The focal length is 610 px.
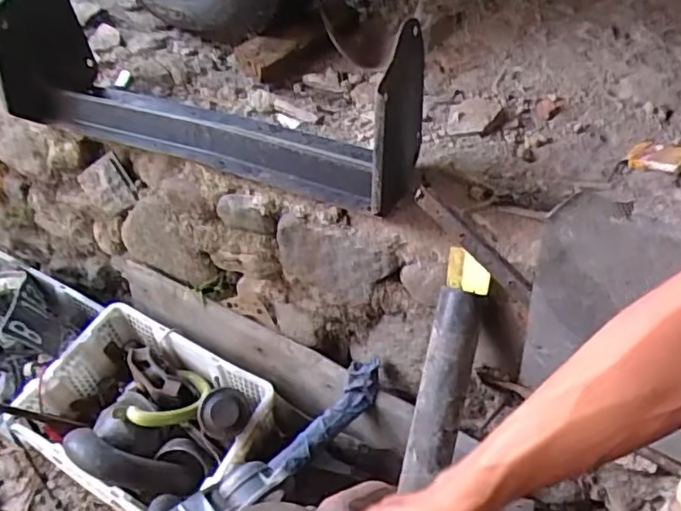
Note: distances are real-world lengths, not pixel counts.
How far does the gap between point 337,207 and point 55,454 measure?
0.75 metres

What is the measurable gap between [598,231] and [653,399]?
0.38 metres

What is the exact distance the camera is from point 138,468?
1.17 meters

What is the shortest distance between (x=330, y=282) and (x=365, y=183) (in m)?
0.19

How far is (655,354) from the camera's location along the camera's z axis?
0.37 m

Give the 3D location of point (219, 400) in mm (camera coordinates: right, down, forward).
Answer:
(-234, 281, 1177)

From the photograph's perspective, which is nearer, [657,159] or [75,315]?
[657,159]

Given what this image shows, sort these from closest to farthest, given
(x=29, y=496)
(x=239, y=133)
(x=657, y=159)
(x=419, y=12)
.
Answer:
(x=657, y=159)
(x=239, y=133)
(x=29, y=496)
(x=419, y=12)

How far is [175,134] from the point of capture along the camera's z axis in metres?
1.24

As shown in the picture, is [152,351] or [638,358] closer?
[638,358]

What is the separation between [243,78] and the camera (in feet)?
4.84

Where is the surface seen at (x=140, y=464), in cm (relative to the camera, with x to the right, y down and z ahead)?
(-38.6, 40.5, 117.4)

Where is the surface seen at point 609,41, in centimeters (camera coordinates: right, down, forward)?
(62.4, -49.5, 144.3)

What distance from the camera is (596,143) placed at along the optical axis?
3.893 feet

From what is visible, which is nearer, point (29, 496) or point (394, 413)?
point (394, 413)

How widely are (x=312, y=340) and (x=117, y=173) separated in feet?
1.88

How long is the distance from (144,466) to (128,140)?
0.66 m

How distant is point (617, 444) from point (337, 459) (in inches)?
39.37

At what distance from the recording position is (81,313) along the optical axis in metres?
1.48

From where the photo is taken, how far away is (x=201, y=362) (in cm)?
134.6

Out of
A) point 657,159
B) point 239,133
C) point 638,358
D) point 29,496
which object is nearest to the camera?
point 638,358

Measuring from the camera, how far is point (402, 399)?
116.8 cm

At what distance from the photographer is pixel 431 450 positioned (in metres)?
0.93
